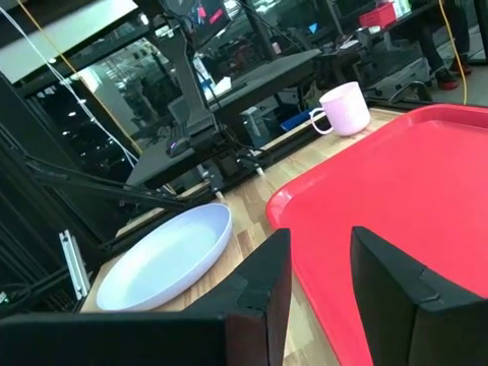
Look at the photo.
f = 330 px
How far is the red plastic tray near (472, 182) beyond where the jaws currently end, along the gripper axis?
270 millimeters.
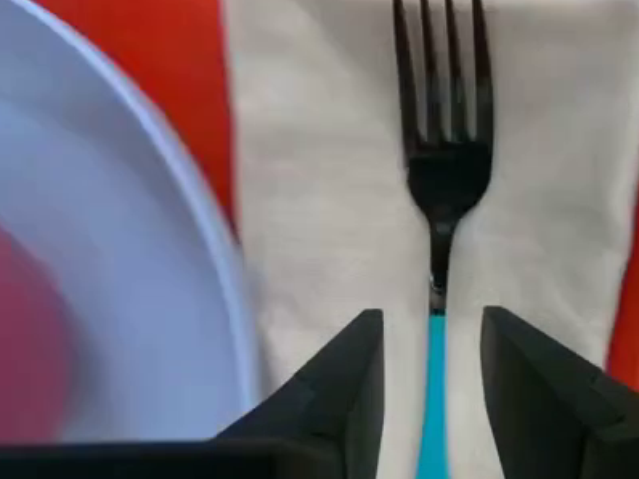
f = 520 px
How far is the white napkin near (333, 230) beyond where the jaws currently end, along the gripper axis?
63 millimeters.
